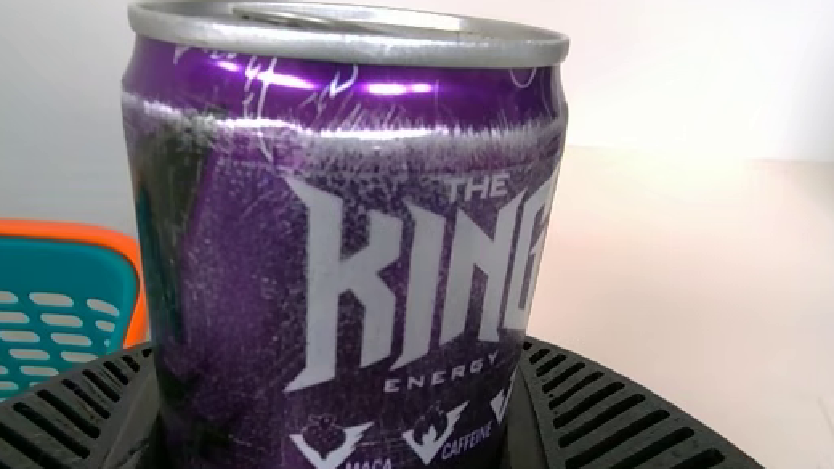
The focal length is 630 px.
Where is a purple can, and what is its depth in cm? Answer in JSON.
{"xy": [345, 166], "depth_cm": 6.3}
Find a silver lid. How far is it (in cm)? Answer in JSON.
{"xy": [222, 28], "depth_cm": 6.2}
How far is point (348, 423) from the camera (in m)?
0.078
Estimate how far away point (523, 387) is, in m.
0.108
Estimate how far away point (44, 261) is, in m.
0.337
